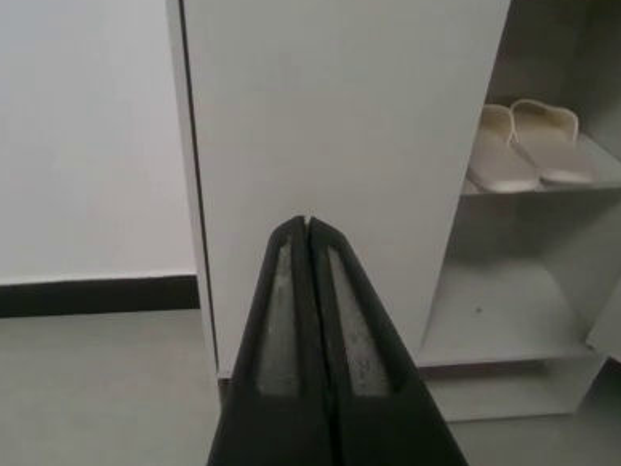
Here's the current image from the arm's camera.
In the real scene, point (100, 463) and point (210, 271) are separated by 13.9 in, point to point.
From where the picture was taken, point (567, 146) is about 24.4 in away.
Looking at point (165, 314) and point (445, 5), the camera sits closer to point (445, 5).
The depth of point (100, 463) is 25.2 in.
